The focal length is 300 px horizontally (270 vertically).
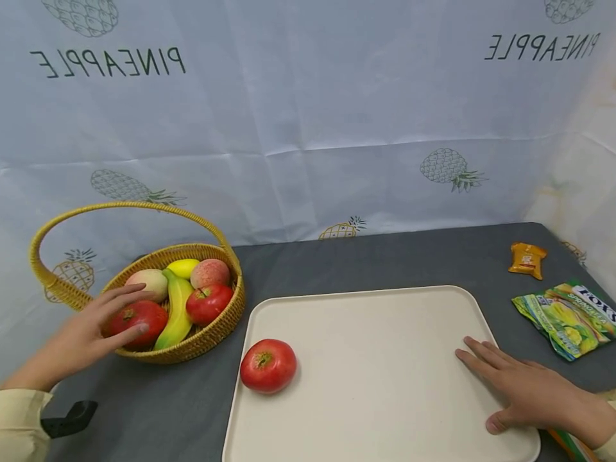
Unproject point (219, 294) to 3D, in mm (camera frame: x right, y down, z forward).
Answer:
(-155, 125, 547)

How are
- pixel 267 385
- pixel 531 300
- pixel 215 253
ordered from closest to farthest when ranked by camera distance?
pixel 267 385 → pixel 531 300 → pixel 215 253

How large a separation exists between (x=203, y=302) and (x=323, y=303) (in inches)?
8.33

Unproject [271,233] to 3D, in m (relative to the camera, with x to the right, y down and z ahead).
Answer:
(-0.084, 0.006, 0.719)

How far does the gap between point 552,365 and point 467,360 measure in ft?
0.45

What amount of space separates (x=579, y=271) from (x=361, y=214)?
0.48 m

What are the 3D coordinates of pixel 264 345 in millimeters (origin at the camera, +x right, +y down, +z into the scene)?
(-66, 198, 472)

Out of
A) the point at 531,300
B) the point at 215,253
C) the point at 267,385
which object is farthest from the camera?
the point at 215,253

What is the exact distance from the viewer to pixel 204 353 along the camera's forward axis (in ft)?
1.79

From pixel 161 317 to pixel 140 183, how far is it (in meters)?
0.28

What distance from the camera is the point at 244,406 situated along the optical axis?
460 mm

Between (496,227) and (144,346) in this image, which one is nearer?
(144,346)

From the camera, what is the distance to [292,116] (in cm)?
48.9

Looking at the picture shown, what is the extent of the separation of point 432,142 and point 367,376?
467mm

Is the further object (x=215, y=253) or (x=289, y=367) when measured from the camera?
(x=215, y=253)

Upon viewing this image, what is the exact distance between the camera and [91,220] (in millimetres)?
683

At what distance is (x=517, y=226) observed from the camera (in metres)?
0.70

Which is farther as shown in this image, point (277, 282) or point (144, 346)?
point (277, 282)

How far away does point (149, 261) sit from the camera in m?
0.65

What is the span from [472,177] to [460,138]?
11.8 cm

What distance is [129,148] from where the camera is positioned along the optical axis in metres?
0.54

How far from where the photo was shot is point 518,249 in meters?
0.60

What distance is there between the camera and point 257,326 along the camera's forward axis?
55.7 centimetres
